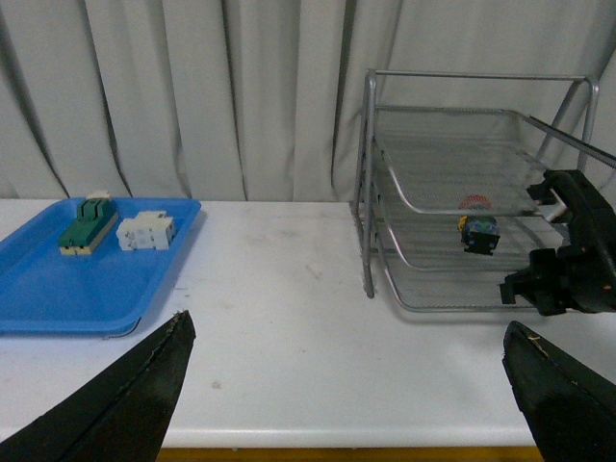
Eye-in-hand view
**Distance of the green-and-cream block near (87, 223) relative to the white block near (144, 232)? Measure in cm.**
10.7 cm

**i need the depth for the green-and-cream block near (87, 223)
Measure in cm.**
60.9 cm

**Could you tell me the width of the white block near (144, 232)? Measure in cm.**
8.4 cm

